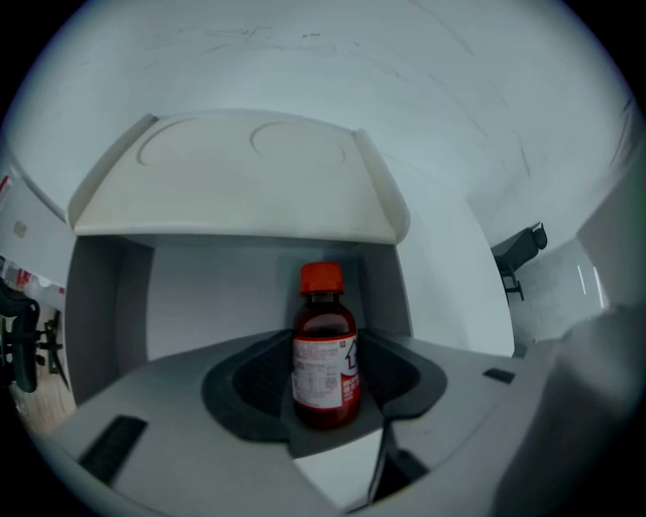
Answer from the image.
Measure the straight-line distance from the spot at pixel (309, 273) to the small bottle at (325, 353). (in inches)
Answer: 1.9
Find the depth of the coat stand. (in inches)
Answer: Not found.
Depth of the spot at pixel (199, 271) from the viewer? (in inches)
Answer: 3.2
